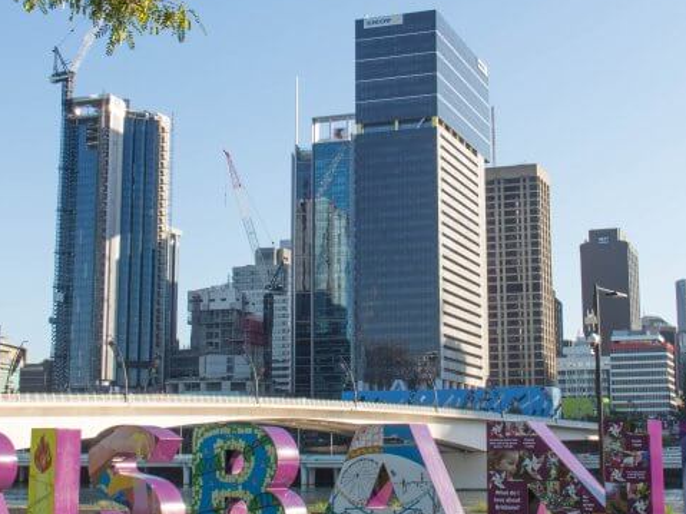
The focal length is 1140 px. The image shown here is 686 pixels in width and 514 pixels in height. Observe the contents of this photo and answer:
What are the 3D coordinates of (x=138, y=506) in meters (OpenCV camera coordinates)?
(-6.37, 7.75, 35.23)

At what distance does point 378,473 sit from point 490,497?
3431mm

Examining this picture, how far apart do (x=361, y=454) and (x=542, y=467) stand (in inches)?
217

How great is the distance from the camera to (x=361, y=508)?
32.3 metres

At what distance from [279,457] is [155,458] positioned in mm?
5809

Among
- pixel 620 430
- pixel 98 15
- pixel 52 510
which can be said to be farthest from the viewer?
pixel 52 510

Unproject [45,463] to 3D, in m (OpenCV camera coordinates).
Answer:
(-9.80, 6.78, 37.22)

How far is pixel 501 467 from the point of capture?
31112 mm

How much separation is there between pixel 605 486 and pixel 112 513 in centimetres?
1556

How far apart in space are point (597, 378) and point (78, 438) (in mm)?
16754

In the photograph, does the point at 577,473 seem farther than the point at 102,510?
No

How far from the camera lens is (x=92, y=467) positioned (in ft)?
123

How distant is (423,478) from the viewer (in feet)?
104

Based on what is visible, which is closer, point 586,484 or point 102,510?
point 586,484

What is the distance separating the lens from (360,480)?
107ft

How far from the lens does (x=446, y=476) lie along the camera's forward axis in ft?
106

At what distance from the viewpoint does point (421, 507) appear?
31.2 metres

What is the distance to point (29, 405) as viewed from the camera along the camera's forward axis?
7625 centimetres

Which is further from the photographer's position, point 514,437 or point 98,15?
point 514,437

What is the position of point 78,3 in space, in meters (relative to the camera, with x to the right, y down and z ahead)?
(-3.22, -3.08, 13.88)

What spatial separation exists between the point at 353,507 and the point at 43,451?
11353mm

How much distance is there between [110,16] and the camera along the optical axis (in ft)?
45.8

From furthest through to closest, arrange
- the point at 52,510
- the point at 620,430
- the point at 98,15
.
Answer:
the point at 52,510, the point at 620,430, the point at 98,15
